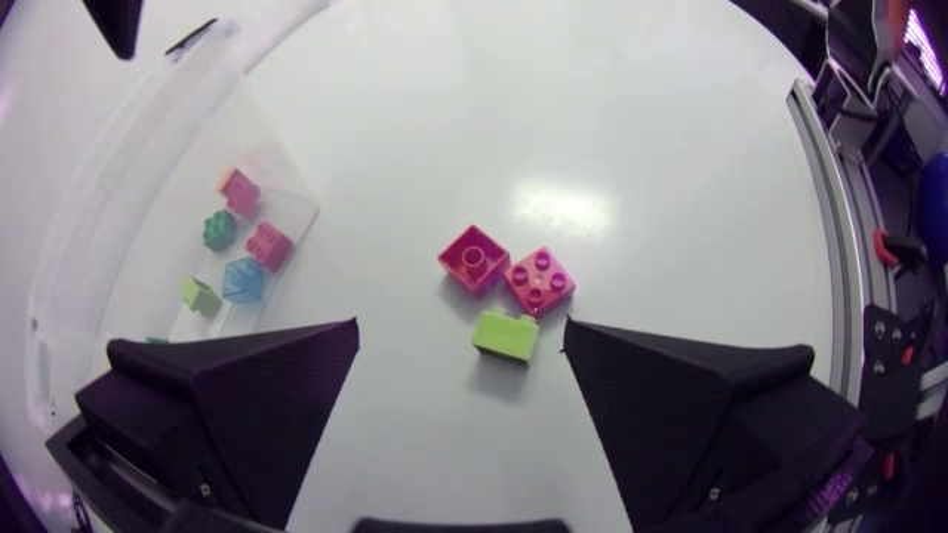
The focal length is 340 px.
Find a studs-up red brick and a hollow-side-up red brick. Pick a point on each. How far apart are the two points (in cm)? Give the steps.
Studs-up red brick: pixel (538, 280), depth ≈ 19.0 cm
Hollow-side-up red brick: pixel (473, 259), depth ≈ 20.9 cm
Difference across the image ≈ 3.9 cm
Depth difference = 20.9 − 19.0 = 1.9 cm
Straight-line distance = √(difference across the image² + depth difference²) = √(3.9² + 1.9²) = 4.3 cm
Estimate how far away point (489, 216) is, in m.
0.24
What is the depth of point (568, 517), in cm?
13.6
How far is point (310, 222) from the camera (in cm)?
27.1
